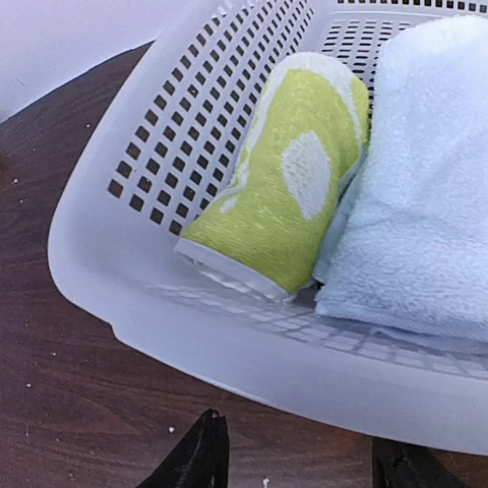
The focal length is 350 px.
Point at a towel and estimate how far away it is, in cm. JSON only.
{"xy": [254, 241], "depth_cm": 14.1}
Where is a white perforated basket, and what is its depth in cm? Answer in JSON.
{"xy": [160, 155], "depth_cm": 16.0}
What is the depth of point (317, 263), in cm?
16.1
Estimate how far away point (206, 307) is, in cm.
10.6
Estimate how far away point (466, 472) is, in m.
0.14
